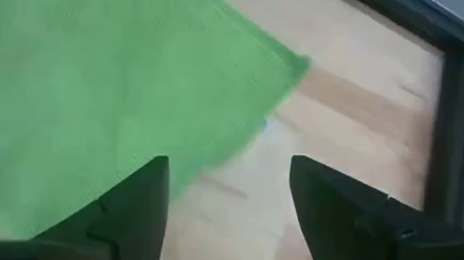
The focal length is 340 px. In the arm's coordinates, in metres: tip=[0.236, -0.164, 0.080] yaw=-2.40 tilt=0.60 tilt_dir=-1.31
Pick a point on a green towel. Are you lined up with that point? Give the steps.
Green towel: at (70, 54)
Spot straight below the gripper: (167, 165)
Offset right in the image ~ -0.057 m
Offset up in the image ~ 0.062 m
Image right, in the arm's axes = (cos(yaw), sin(yaw)) = (cos(-2.40), sin(-2.40)) = (-0.737, -0.675)
Image up, in the arm's axes = (-sin(yaw), cos(yaw)) = (0.675, -0.737)
Move = offset right * image right + offset up * image up = -0.057 * (-0.737, -0.675) + 0.062 * (0.675, -0.737) = (0.084, -0.007) m
New position = tip + move = (0.236, -0.164) + (0.084, -0.007) = (0.320, -0.171) m
Distance to move = sqrt(0.084**2 + (-0.007)**2) = 0.084 m
Lined up (within 0.02 m)? 0.084 >= 0.02, so no
